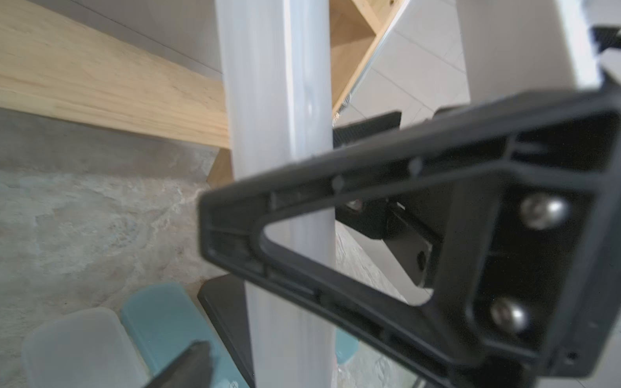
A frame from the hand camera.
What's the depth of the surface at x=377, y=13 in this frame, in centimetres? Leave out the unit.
38.1
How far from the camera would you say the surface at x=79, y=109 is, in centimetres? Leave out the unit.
22.1
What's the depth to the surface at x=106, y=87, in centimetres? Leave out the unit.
26.2
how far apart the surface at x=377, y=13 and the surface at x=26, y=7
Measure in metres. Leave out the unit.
0.397
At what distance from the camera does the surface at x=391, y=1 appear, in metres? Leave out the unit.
0.379
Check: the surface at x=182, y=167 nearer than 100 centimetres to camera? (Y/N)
Y
